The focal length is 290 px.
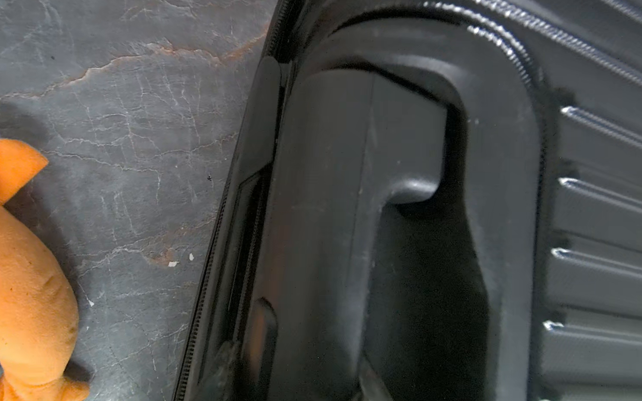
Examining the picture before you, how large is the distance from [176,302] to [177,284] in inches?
0.50

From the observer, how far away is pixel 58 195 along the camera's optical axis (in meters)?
0.180

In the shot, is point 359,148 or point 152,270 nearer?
point 359,148

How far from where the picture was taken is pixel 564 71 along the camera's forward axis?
0.337 ft

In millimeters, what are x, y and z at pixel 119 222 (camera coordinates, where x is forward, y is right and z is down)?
(197, -147, 15)

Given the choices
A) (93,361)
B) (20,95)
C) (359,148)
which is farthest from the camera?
(93,361)

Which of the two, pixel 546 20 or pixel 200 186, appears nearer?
pixel 546 20

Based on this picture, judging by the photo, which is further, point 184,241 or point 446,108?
point 184,241

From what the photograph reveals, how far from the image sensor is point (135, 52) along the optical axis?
0.652 feet

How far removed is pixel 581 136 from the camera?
0.108 metres

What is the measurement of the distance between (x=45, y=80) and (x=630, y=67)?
11.77 inches

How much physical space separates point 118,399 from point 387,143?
0.840 ft

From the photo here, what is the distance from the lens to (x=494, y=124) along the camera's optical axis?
8.9cm

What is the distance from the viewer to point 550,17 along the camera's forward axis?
9.6cm

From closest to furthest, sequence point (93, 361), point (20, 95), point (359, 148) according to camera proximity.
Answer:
point (359, 148) < point (20, 95) < point (93, 361)

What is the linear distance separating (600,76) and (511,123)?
0.148ft

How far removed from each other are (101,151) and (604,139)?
266 millimetres

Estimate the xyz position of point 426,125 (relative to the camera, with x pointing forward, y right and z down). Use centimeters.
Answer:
(8.5, 2.9, -2.0)

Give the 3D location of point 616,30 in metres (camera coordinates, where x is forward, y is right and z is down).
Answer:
(0.105, 0.095, -0.052)

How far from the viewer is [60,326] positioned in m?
0.160

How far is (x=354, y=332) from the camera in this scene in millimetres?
77

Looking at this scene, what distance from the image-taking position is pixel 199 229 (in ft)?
0.725
